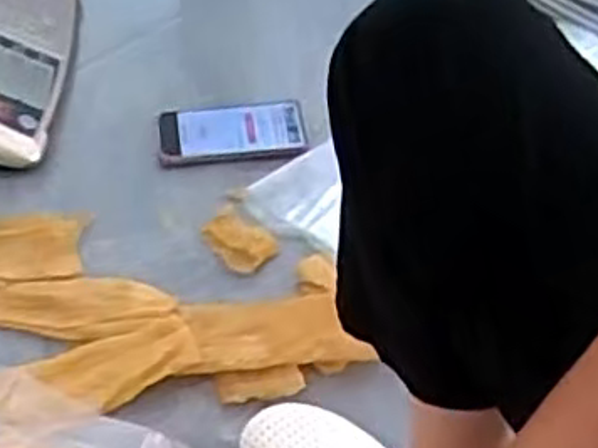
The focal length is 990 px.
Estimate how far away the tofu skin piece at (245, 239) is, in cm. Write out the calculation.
Edges: (215, 214), (264, 265)
Actual size ≈ 7.2 cm
Apparent size = √((264 − 215)² + (265 − 214)²) = 71 px
Depth = focal length × actual size / apparent size = 990 × 7.2 / 71 = 100.4 cm
